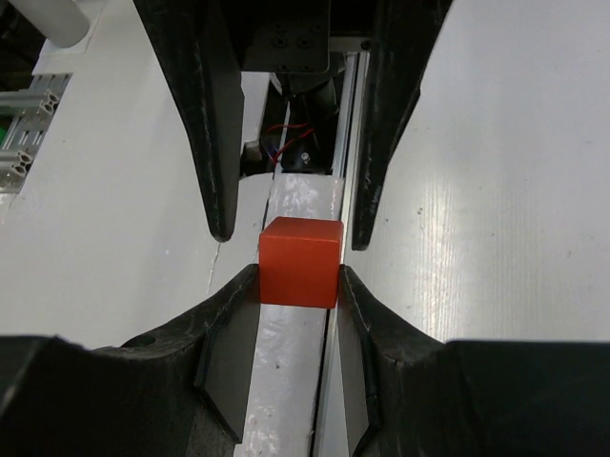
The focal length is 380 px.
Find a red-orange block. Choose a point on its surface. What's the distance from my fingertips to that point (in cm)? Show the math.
Where the fingertips would meet: pixel (298, 273), depth ≈ 14.9 cm
Red-orange block: pixel (299, 249), depth ≈ 13.8 cm
Ahead = object depth - fingertip depth = 13.8 - 14.9 = -1.1 cm
Right of the fingertips ≈ 0.1 cm
Down from the fingertips ≈ -1.0 cm
Straight-line distance = √(ahead² + right² + down²) = √((-1.1)² + 0.1² + (-1.0)²) = 1.5 cm
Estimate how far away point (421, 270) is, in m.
0.415
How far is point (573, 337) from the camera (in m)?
0.363
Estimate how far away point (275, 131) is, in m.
0.523
